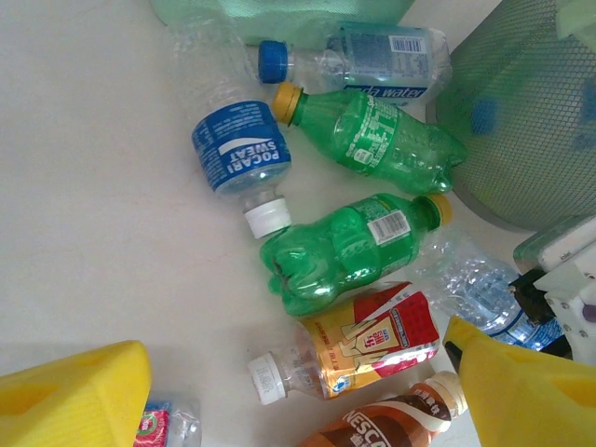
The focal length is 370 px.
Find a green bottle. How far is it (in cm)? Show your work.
Location: (367, 239)
Edges: (339, 209), (377, 279)
Size in the image = √((377 − 339)² + (279 − 209)²) = 80 px
True size ≈ 5.6 cm
Distance = focal length × true size / size in the image = 370 × 5.6 / 80 = 25.9 cm
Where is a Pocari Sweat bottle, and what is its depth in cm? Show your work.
Location: (238, 142)
Edges: (192, 140), (269, 110)
Size in the image = √((269 − 192)² + (140 − 110)²) = 83 px
True size ≈ 5.9 cm
Distance = focal length × true size / size in the image = 370 × 5.9 / 83 = 26.3 cm
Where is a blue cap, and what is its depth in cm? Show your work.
Location: (272, 50)
Edges: (258, 61), (287, 61)
Size in the image = 287 − 258 = 29 px
True size ≈ 2.2 cm
Distance = focal length × true size / size in the image = 370 × 2.2 / 29 = 28.1 cm
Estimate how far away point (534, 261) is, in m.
0.17
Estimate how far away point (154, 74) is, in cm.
29.5
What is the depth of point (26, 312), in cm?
24.3
